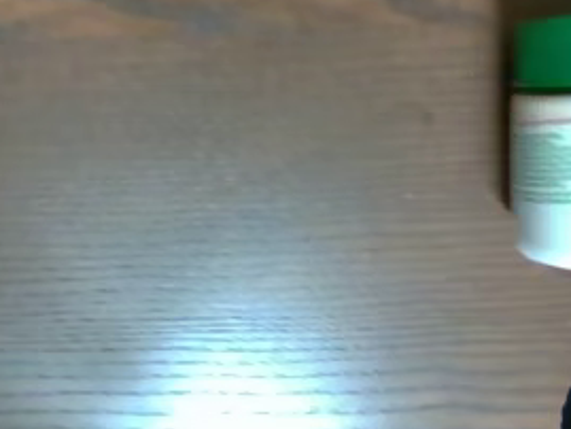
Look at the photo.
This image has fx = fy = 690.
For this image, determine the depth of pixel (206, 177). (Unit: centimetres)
roughly 26.3 centimetres
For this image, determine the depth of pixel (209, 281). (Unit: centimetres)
roughly 27.1 centimetres
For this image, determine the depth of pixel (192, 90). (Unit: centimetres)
roughly 25.5 centimetres
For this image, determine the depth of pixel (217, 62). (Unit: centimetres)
roughly 25.4 centimetres
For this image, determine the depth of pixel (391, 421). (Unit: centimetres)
roughly 29.2 centimetres
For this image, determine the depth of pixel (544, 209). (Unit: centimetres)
roughly 22.3 centimetres
